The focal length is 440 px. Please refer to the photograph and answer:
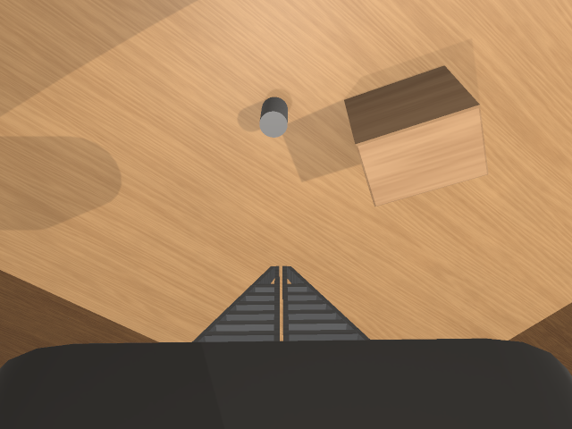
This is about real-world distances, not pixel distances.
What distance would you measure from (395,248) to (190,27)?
0.914ft

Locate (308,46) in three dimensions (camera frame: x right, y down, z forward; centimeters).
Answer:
(1.7, -12.7, 33.7)

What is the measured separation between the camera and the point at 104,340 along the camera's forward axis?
62.07 inches

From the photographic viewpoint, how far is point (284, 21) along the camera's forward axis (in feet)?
1.070

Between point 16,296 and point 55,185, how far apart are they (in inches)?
50.07

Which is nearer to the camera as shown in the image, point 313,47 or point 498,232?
point 313,47

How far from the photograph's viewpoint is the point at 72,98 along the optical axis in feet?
1.191

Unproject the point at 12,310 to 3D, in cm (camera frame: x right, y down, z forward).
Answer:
(-92.2, 32.3, 149.3)

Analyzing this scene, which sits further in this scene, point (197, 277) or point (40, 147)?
point (197, 277)

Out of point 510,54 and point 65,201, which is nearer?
point 510,54

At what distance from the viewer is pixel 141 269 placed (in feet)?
1.549

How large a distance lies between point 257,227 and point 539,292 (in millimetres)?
317

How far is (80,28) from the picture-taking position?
0.331 m

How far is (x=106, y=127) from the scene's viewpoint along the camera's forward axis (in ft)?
1.238

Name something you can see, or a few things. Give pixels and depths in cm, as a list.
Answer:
- block (417, 135): 28.8 cm
- cap (273, 117): 33.8 cm

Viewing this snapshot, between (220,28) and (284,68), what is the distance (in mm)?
56

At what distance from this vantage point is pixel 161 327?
1.726ft

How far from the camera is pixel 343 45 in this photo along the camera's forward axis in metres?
0.336
